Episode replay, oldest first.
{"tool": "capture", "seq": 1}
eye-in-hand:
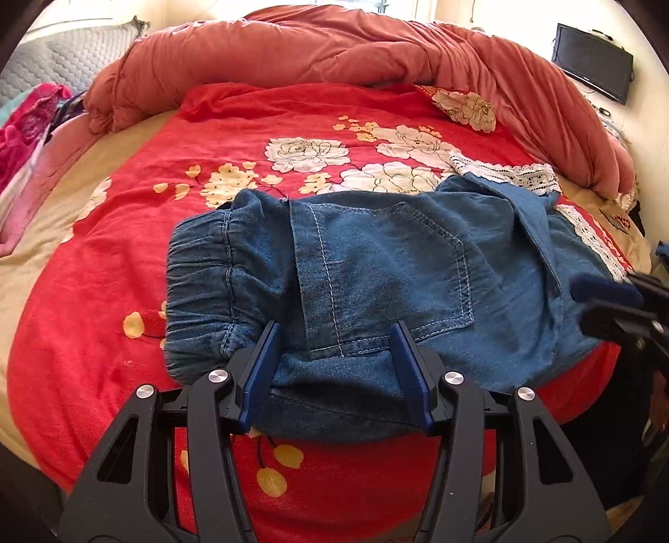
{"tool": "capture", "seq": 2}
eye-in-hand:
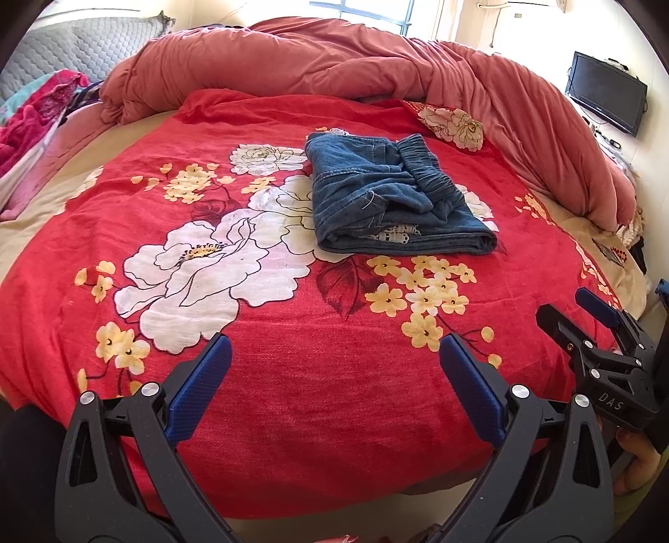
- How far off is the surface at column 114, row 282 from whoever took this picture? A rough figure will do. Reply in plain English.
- The distance between the lens and the surface at column 114, row 282 is 14 centimeters.
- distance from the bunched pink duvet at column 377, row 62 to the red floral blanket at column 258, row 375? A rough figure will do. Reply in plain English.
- The estimated distance from the red floral blanket at column 258, row 375 to the bunched pink duvet at column 377, row 62 is 66 centimeters.
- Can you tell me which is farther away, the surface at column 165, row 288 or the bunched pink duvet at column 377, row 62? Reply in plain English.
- Between the surface at column 165, row 288 and the bunched pink duvet at column 377, row 62, the object deeper in the scene is the bunched pink duvet at column 377, row 62.
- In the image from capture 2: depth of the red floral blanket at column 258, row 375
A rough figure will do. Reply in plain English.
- The distance between the lens and the red floral blanket at column 258, row 375 is 12 centimeters.
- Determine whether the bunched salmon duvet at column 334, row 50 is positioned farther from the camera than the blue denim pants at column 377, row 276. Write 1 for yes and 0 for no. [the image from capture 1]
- 1
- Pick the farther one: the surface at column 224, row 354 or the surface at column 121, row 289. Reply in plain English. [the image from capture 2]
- Between the surface at column 121, row 289 and the surface at column 224, row 354, the one that lies farther from the camera is the surface at column 121, row 289.
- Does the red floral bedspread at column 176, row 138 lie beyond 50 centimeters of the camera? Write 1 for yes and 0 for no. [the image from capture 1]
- 0
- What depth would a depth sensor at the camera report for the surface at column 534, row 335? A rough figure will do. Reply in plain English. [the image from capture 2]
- The estimated depth of the surface at column 534, row 335 from the camera is 16 centimeters.
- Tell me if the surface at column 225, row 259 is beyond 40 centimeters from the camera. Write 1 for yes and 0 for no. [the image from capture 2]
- 0
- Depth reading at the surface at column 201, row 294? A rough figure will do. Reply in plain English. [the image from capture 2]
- The surface at column 201, row 294 appears at a camera distance of 15 centimeters.
